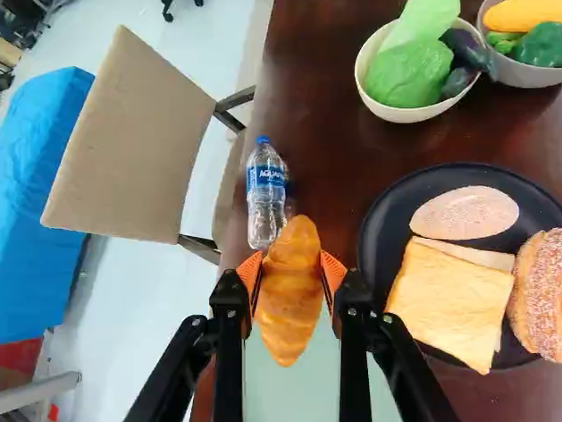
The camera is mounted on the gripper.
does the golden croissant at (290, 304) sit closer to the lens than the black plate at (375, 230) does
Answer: Yes.
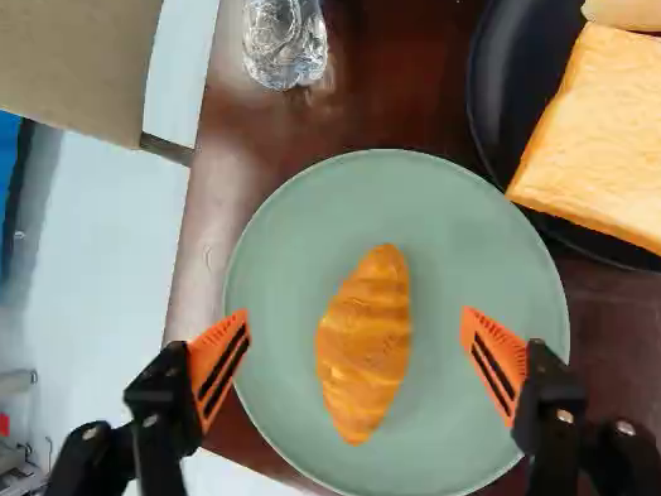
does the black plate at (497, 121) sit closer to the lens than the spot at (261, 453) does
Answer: Yes.
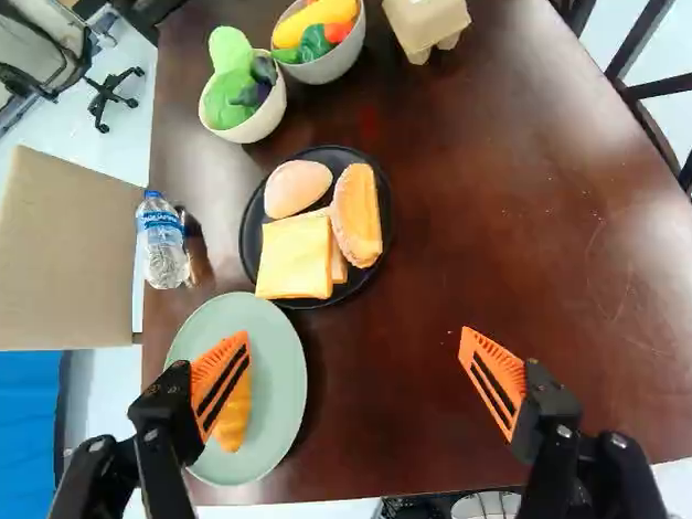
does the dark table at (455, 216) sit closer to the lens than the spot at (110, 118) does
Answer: Yes.
